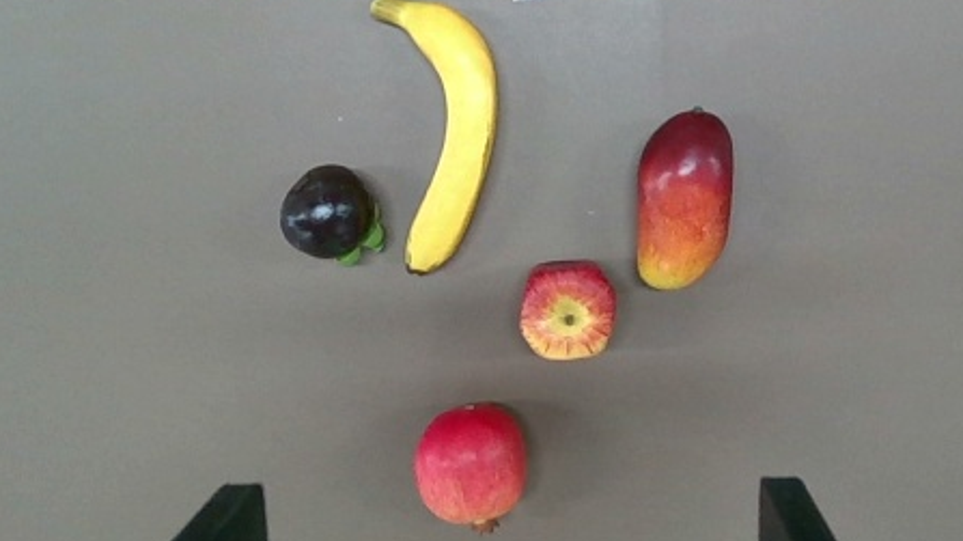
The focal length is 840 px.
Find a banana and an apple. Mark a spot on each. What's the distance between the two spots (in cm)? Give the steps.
Banana: pixel (442, 33), depth ~ 55.3 cm
Apple: pixel (571, 298), depth ~ 54.1 cm
Offset in the image plane ~ 19.4 cm
Depth offset = 55.3 - 54.1 = 1.2 cm
Distance = sqrt(offset in the image plane**2 + depth offset**2) = sqrt(19.4**2 + 1.2**2) = 19.4 cm
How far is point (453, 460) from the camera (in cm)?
55.0
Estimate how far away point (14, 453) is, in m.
0.609
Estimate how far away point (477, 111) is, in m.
0.552
